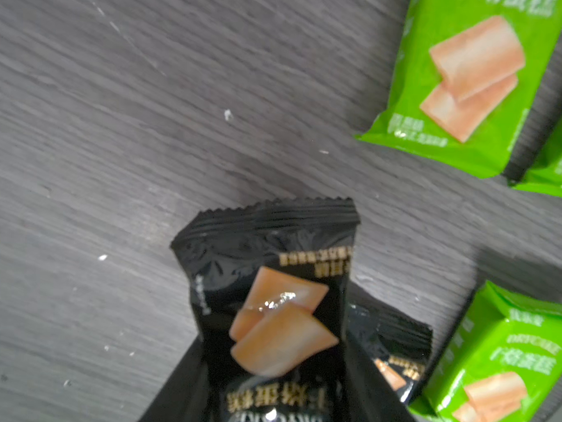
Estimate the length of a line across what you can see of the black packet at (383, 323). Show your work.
True size ≈ 4.9 cm
Opposite edges: (353, 283), (425, 377)
Apparent size = √((425 − 353)² + (377 − 283)²) = 118 px
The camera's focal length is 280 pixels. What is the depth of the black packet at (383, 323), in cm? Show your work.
Depth = focal length × true size ÷ apparent size = 280 × 4.9 ÷ 118 = 11.6 cm
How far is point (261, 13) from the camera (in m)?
0.088
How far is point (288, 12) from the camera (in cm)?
8.8
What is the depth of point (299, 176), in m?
0.102
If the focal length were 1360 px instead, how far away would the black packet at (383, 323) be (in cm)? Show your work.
Depth = focal length × true size ÷ apparent size = 1360 × 4.9 ÷ 118 = 56.5 cm
